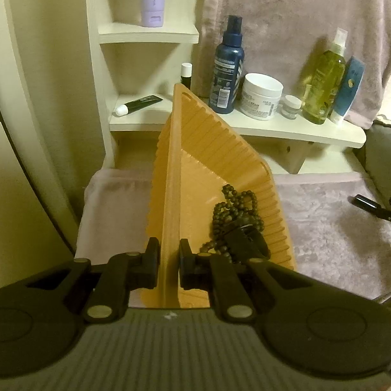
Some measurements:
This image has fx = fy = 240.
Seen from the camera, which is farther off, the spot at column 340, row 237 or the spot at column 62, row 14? The spot at column 340, row 237.
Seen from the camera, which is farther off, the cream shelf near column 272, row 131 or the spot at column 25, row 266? The spot at column 25, row 266.
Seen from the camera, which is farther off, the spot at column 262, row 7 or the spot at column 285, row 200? The spot at column 285, row 200.
